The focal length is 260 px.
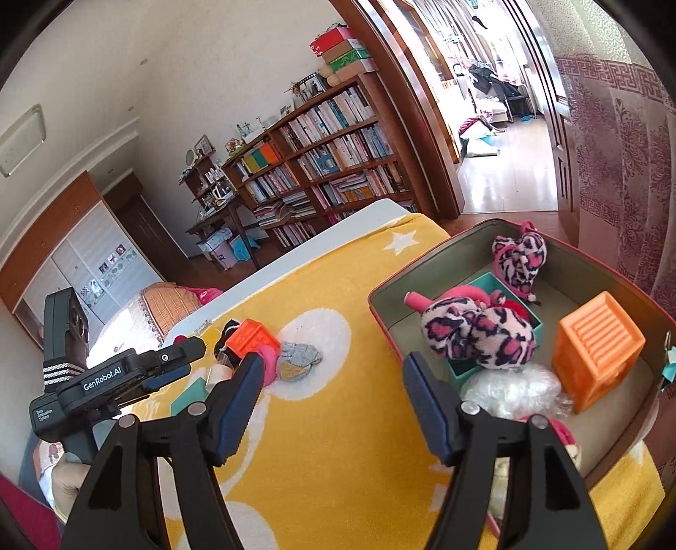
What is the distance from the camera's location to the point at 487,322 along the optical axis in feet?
0.46

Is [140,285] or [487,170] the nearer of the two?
[487,170]

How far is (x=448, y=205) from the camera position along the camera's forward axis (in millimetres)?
1586

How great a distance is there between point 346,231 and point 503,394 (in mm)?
497

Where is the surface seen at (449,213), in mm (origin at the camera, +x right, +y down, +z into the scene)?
(813, -523, 1623)

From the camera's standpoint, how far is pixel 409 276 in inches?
10.11

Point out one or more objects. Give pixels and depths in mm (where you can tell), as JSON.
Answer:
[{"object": "orange ribbed block", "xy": [596, 339]}, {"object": "red tin container", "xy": [427, 258], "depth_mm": 254}]

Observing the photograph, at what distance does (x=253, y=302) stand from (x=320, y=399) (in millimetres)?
324

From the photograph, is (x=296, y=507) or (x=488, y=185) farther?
(x=488, y=185)

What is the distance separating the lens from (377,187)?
1.58 meters

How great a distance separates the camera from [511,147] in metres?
2.12

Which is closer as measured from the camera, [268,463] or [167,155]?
[268,463]

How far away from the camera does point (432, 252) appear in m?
0.25

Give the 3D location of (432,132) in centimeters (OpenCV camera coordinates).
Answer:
(60.3, -93.9, 126.9)

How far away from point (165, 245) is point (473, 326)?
5.64m

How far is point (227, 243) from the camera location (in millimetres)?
3132

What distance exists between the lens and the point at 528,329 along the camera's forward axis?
0.13 m

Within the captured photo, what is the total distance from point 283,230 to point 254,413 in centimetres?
230.2
